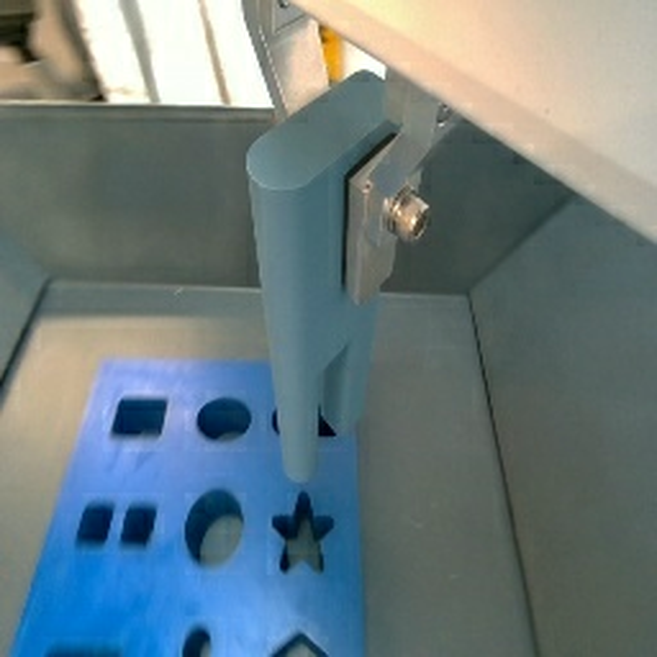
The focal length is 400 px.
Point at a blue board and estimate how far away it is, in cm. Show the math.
Position in the image: (168, 455)
Opposite edges: (57, 509), (358, 509)
Size in the image = 358 - 57 = 301 px
Real size ≈ 22.5 cm
Distance from the camera = focal length * real size / size in the image = 400 * 22.5 / 301 = 29.9 cm
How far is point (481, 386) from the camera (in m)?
0.409
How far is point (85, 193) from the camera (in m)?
0.415
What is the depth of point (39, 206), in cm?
42.4
